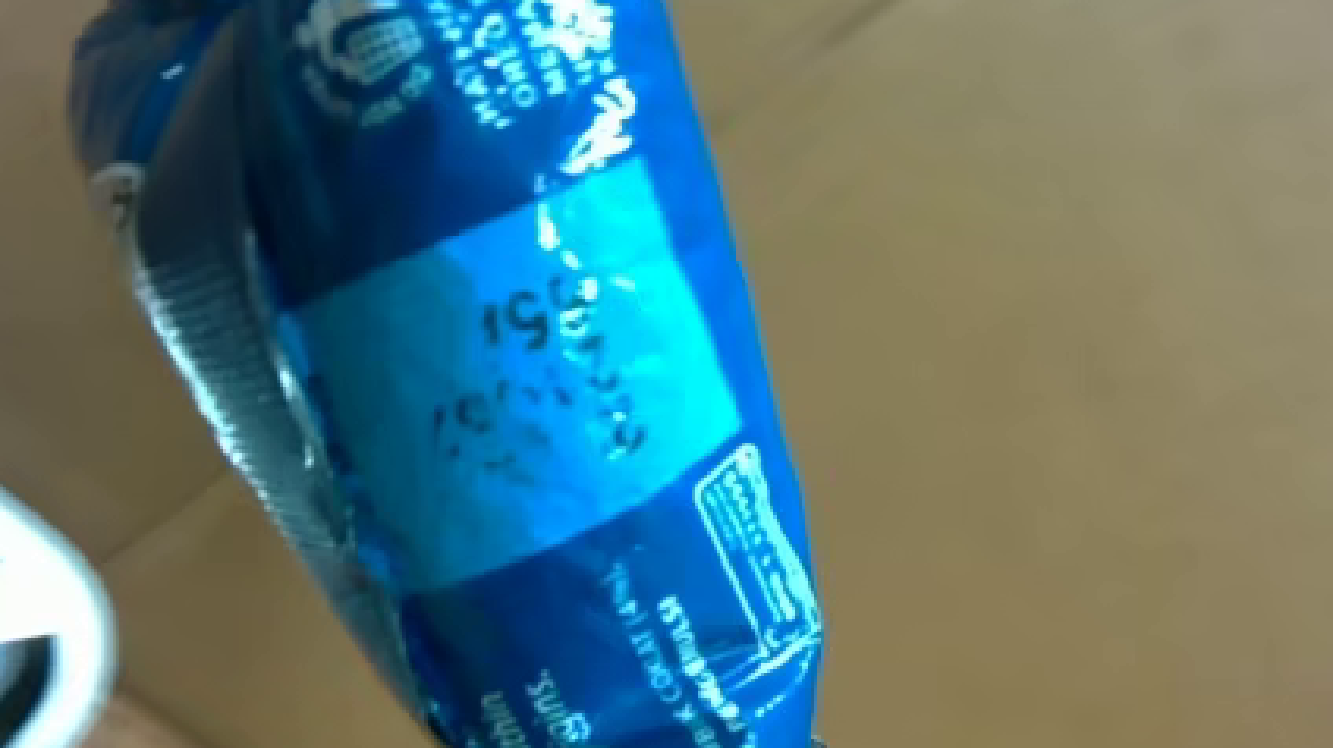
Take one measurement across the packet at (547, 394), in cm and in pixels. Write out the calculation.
Real size ≈ 3.4 cm
Endpoints: (245, 479), (757, 336)
Size in pixels = sqrt((757 - 245)^2 + (479 - 336)^2) = 532 px
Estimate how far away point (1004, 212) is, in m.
0.196
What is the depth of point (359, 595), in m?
0.064
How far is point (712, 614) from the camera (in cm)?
6.4
